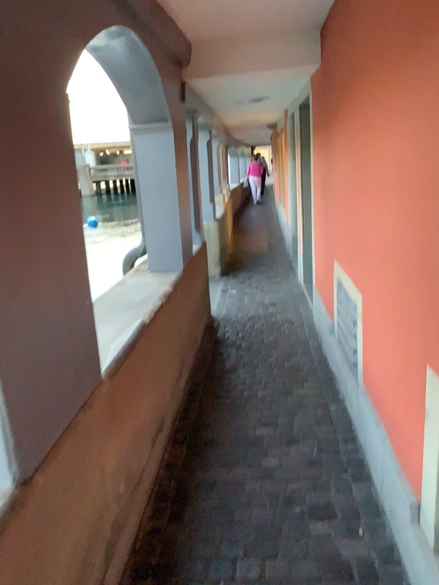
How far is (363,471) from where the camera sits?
2.19 m

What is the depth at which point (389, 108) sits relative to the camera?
166cm

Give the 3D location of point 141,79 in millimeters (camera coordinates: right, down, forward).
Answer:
(-436, -1192, 2708)

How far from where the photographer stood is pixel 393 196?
165 centimetres

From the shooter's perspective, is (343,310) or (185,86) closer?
(343,310)

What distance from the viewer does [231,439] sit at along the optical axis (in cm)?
255

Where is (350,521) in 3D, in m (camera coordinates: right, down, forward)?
(0.51, 0.89, 1.91)

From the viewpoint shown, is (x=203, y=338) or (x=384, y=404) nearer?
(x=384, y=404)

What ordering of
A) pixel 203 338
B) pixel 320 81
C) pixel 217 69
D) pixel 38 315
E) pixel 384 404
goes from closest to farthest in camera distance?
pixel 38 315 < pixel 384 404 < pixel 320 81 < pixel 217 69 < pixel 203 338

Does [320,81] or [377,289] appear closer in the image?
[377,289]

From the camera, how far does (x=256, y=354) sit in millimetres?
3640

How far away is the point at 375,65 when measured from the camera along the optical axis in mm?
1797

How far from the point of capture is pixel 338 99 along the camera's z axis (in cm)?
258

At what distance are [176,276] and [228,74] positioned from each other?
4.90 ft

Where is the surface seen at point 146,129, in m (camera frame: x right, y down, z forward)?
(-0.46, -1.03, 3.06)

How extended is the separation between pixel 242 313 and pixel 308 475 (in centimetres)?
244

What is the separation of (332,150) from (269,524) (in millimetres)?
2063

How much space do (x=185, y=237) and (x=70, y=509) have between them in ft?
8.72

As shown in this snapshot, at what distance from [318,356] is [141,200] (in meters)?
1.65

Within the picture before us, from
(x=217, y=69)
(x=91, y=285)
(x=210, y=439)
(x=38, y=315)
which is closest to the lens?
(x=38, y=315)

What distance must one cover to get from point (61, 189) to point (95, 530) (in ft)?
3.44

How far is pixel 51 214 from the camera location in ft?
4.32

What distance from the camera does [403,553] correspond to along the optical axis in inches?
62.6
